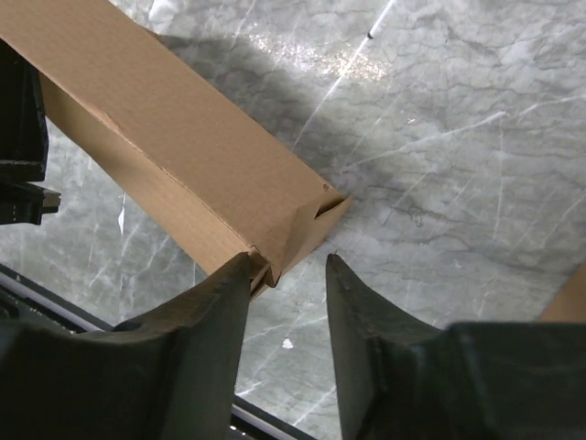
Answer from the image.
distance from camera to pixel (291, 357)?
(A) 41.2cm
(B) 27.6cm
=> (B) 27.6cm
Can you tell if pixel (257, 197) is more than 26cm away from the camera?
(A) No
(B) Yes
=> (A) No
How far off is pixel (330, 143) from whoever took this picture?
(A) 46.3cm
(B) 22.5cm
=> (B) 22.5cm
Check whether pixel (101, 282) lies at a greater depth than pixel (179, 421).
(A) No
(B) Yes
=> (B) Yes
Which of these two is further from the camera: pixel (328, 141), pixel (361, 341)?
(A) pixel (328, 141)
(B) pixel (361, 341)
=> (A) pixel (328, 141)
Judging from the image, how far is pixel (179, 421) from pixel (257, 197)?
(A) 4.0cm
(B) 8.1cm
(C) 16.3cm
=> (B) 8.1cm
